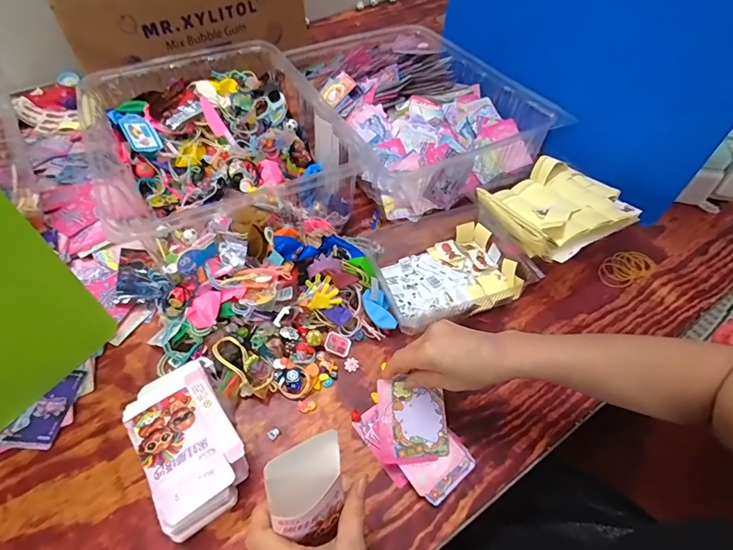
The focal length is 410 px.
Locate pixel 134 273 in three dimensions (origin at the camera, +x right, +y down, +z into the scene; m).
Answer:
(-0.332, -0.001, 0.584)

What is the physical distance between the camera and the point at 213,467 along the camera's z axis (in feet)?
1.288

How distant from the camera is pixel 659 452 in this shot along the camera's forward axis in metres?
0.620

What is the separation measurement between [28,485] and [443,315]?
49.6 centimetres

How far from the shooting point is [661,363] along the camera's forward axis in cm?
36.5

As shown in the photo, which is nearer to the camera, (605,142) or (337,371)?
(337,371)

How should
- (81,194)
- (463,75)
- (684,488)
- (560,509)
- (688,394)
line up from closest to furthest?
(688,394)
(560,509)
(684,488)
(81,194)
(463,75)

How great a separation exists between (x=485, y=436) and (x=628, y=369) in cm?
17.1

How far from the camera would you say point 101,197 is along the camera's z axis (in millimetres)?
663

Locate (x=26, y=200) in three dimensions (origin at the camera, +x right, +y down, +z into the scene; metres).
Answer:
(-0.495, -0.109, 0.593)

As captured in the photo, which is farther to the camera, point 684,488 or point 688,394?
point 684,488

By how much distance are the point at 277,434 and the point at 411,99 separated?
1.958 feet

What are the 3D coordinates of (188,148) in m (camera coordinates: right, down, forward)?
(-0.291, -0.206, 0.667)

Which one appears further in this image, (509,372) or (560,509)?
(560,509)

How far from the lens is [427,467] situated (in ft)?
1.428

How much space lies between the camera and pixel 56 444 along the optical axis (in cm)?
45.6

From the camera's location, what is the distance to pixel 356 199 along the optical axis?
716 millimetres

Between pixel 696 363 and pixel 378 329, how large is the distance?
328 millimetres

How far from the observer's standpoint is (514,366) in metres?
0.395

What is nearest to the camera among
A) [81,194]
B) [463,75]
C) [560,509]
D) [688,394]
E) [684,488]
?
[688,394]

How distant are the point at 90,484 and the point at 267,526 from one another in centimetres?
24.4

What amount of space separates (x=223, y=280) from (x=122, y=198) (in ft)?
0.950

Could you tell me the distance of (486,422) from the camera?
48.0cm
